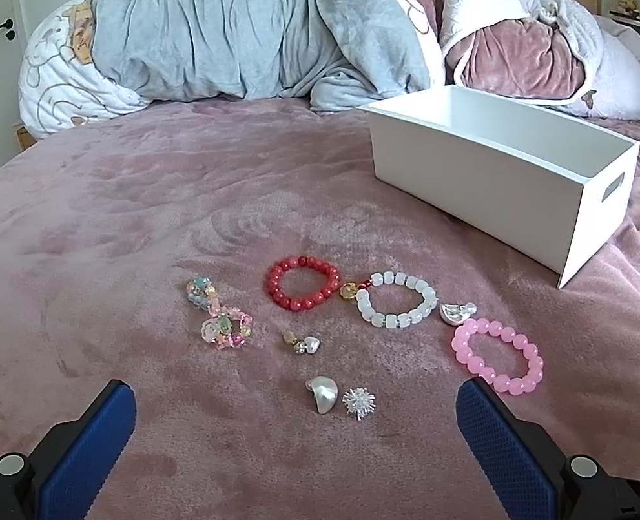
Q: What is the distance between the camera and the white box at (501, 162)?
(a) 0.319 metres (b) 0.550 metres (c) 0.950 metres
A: a
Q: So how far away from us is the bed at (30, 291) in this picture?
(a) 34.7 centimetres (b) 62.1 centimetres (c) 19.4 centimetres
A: a
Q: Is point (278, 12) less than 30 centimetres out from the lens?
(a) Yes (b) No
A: b
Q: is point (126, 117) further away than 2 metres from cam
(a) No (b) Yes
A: a
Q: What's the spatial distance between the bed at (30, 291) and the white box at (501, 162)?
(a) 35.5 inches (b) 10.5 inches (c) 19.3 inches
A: c
